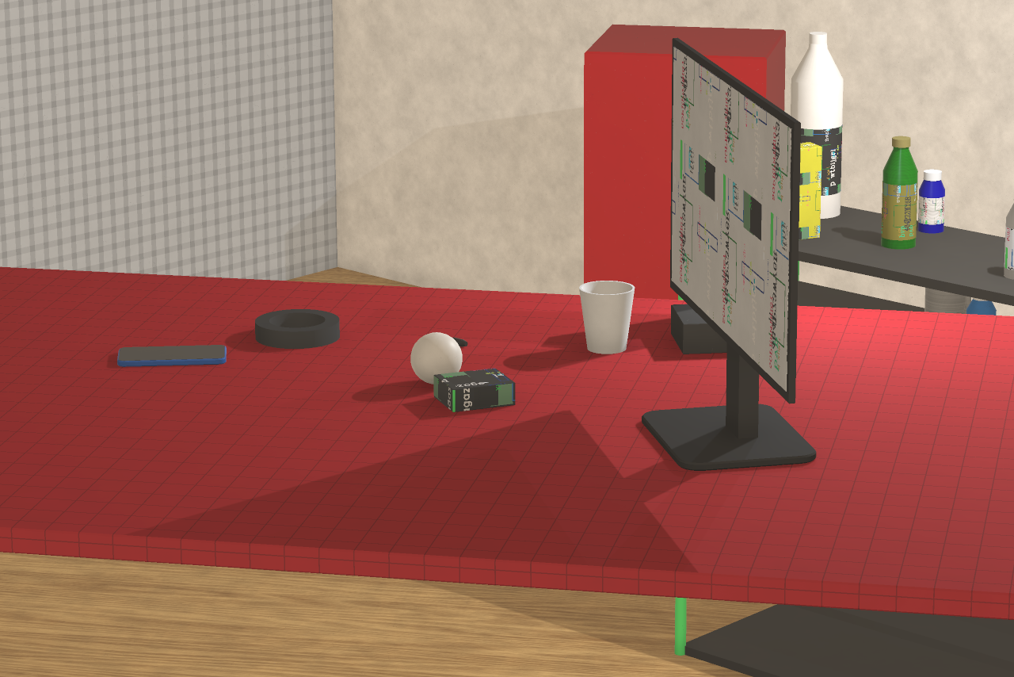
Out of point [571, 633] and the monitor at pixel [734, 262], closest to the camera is the monitor at pixel [734, 262].
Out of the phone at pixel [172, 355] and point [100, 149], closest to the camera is the phone at pixel [172, 355].
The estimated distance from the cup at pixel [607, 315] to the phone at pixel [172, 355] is 0.6 meters.
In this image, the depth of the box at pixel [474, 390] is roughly 4.0 meters.
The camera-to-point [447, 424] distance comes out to 4.0 meters.
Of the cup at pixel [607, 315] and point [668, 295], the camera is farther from point [668, 295].
